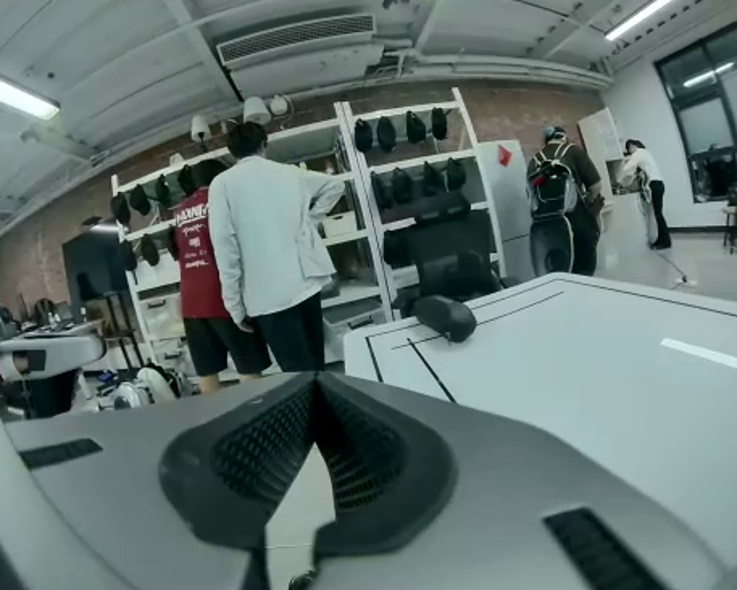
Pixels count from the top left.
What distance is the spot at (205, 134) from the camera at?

around 1.39 meters

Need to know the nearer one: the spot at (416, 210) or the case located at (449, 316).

the case located at (449, 316)

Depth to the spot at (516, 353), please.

around 0.34 meters

